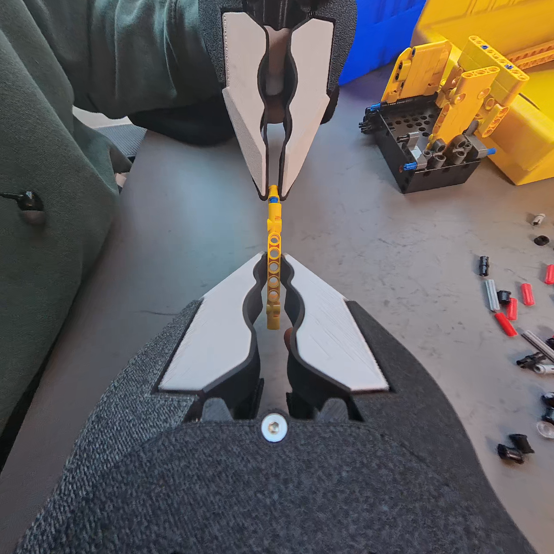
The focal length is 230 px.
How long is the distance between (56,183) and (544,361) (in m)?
0.35

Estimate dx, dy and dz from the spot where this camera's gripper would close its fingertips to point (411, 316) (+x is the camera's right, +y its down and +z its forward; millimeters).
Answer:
(97, 43, 15)

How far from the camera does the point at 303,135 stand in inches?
5.48

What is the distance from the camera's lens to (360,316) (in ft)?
0.29

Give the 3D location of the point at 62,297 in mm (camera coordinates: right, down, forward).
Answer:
(-162, 15, 176)

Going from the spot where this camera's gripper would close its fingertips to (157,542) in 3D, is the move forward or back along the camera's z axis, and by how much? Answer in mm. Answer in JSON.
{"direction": "back", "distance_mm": 115}

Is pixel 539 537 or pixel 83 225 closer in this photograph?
pixel 539 537

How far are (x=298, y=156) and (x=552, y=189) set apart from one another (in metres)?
0.24

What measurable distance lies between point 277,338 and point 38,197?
194 millimetres

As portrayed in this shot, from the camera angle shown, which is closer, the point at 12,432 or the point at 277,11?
the point at 277,11

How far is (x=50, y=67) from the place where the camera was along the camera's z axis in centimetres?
19.0

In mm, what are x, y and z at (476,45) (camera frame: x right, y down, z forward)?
(157, -182, 183)

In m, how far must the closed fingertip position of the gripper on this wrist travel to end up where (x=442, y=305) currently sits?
0.13

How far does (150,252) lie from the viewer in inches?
8.47

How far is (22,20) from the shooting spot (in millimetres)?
172

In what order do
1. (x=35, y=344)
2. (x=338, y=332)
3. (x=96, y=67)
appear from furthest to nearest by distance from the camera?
(x=96, y=67) → (x=35, y=344) → (x=338, y=332)

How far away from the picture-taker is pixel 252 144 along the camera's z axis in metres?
0.14

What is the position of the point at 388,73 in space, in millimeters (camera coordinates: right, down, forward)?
(147, -269, 306)

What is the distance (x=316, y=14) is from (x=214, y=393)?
0.20 m

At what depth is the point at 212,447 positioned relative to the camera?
0.158 feet

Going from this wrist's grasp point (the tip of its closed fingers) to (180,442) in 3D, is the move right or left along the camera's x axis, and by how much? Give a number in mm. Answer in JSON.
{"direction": "left", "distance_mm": 20}

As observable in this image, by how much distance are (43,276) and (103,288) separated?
0.04 m

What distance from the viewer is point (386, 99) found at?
0.23 meters

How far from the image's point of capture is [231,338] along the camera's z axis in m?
0.08

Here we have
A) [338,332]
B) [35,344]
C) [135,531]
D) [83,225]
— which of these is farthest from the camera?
[83,225]

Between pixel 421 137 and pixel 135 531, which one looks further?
pixel 421 137
